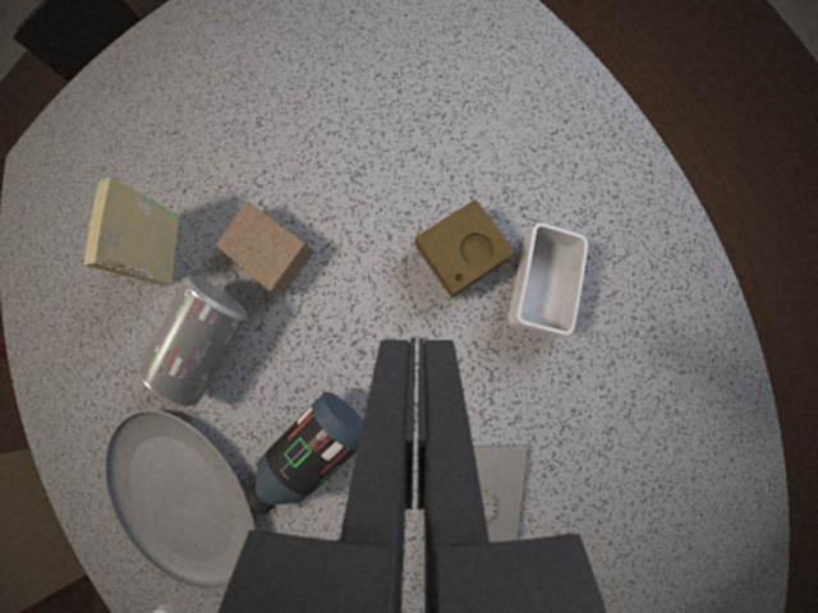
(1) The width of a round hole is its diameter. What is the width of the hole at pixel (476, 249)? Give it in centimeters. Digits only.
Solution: 3.0
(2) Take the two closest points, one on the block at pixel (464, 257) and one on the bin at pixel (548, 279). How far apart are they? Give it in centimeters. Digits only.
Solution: 1.2
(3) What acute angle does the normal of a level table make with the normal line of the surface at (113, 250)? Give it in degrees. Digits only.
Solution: 90
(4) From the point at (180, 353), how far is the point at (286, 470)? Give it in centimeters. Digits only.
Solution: 13.8
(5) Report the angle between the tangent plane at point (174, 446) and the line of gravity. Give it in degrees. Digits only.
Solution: 89
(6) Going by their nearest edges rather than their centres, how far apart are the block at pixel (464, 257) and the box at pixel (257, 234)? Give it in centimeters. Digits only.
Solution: 10.0
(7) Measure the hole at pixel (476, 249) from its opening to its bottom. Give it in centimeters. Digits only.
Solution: 0.5
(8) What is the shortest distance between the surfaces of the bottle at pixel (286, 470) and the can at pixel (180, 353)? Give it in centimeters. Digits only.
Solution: 8.4
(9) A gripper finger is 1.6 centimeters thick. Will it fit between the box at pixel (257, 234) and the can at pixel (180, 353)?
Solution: yep
